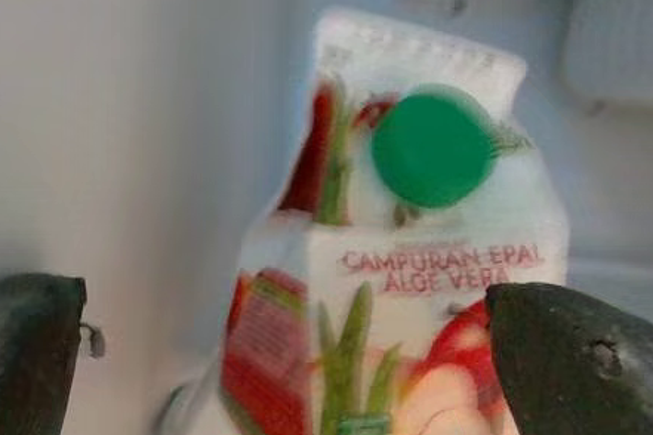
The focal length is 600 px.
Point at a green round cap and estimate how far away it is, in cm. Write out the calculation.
Pixel: (434, 148)
Endpoints: (394, 107), (475, 187)
Size in pixels = √((475 - 394)² + (187 - 107)²) = 114 px
True size ≈ 2.5 cm
Depth = focal length × true size / size in pixels = 600 × 2.5 / 114 = 13.2 cm
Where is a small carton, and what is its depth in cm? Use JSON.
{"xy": [362, 391], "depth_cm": 13.2}
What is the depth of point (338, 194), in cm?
13.6
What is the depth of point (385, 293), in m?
0.133
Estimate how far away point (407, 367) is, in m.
0.133
